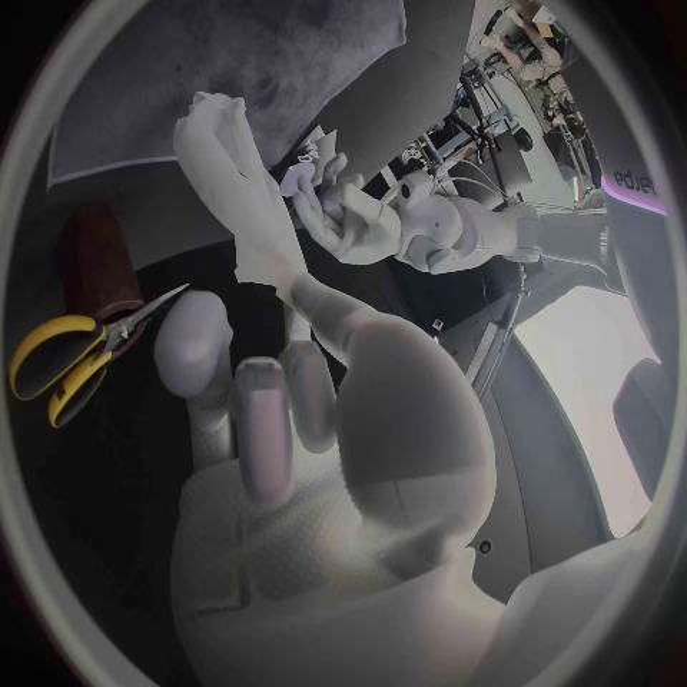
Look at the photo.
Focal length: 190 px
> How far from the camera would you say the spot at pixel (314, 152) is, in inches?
Its depth is about 11.7 inches.
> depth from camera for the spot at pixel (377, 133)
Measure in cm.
Its depth is about 36.4 centimetres.
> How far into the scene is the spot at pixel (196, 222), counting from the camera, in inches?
9.1 inches.
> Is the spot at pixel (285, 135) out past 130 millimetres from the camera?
Yep.
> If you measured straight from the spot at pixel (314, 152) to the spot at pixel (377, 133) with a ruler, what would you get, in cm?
About 20.1 centimetres apart.
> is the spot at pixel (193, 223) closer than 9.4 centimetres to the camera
Nope.
